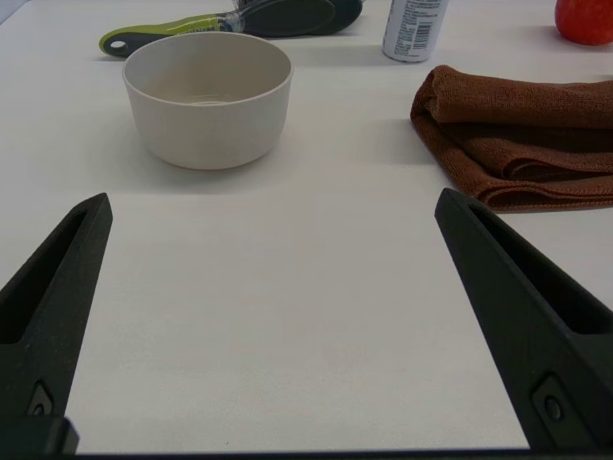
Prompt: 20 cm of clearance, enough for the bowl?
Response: yes

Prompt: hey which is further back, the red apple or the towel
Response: red apple

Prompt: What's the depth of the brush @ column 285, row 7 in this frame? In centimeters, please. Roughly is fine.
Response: 44

